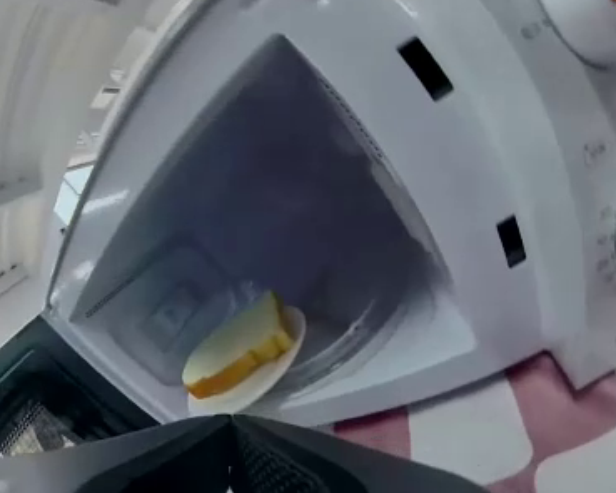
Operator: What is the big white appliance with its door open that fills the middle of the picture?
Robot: A microwave oven
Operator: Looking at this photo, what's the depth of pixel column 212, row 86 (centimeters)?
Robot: 9.1 cm
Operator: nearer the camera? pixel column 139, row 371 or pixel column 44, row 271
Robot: Pixel column 139, row 371
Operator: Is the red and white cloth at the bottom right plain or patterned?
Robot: Patterned
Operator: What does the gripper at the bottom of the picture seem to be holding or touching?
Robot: The gripper's tips are right by the white dish with the bread on it, but it isn't clear whether they are gripping it.
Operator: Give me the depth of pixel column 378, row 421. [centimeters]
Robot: 16.7 cm
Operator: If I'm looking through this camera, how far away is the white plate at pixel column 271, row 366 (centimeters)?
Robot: 19.2 cm
